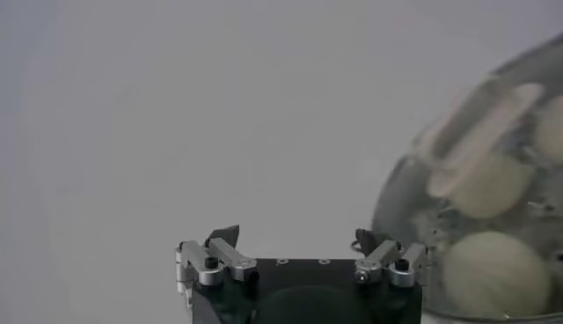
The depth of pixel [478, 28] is 0.555 meters.
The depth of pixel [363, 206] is 0.590 meters.
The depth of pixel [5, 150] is 0.500 meters.
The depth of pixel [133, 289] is 0.547 meters.
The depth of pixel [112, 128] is 0.515 meters.
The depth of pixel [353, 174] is 0.578 meters.
